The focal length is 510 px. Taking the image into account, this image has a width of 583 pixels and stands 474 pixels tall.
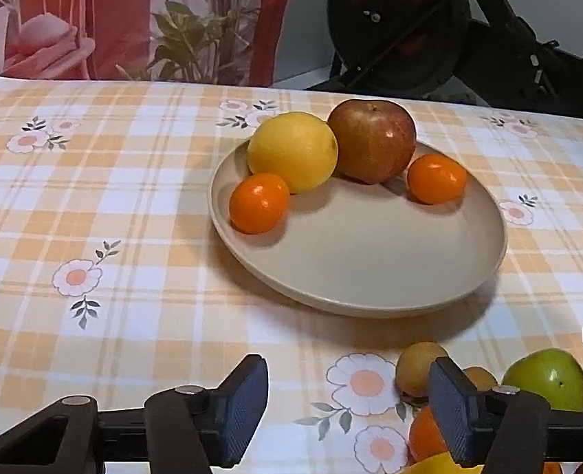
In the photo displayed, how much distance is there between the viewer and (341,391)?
0.25 metres

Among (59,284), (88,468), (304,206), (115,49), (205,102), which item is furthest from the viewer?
(115,49)

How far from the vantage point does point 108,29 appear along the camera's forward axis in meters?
0.70

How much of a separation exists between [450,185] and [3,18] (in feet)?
1.84

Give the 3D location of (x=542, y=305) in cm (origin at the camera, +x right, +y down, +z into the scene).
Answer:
(16.4, 4.5, 30.7)

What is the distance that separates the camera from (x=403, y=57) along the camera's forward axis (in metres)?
1.40

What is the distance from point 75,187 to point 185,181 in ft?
0.27

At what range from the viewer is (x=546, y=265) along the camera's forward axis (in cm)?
33.8

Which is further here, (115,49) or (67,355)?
(115,49)

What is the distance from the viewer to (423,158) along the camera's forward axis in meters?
0.36

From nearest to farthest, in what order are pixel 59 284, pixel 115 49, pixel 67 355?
pixel 67 355
pixel 59 284
pixel 115 49

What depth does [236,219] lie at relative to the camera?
314mm

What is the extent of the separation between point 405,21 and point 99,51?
91.4cm

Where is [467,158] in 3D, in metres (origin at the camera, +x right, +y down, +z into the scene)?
(0.158, -0.072, 0.442)

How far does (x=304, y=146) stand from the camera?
331mm

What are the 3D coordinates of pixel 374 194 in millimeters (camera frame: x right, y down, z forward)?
(60, -31, 373)

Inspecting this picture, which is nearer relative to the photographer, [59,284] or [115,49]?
[59,284]

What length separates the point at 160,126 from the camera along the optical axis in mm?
432

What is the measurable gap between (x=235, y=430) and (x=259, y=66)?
107.6 cm

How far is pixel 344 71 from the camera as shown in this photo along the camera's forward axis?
5.104ft

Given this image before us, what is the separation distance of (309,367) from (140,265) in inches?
4.76

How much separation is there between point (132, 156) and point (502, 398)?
13.87 inches

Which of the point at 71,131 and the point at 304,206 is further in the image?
the point at 71,131
